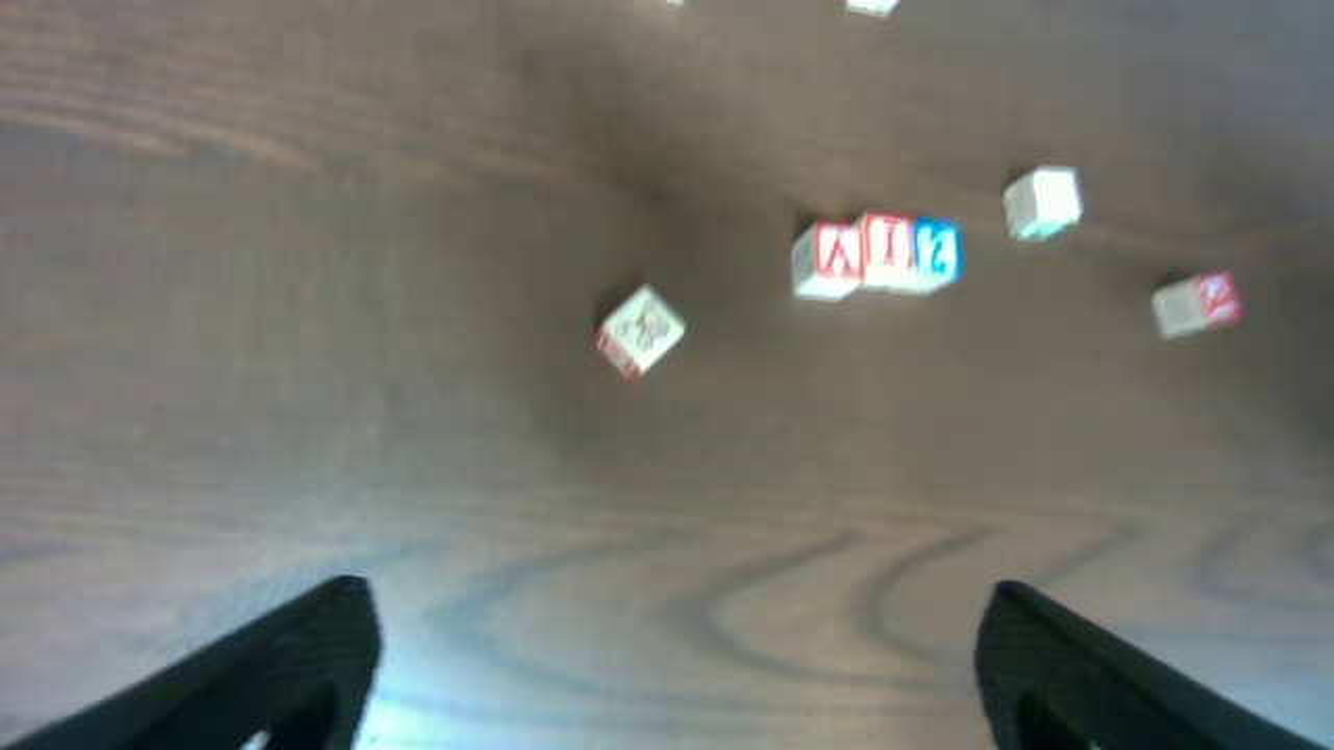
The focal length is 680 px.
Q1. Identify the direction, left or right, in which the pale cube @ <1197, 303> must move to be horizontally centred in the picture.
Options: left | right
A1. left

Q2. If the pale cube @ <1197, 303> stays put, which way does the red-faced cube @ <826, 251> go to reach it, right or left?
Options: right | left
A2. right

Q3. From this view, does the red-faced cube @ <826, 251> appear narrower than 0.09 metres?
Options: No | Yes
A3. Yes

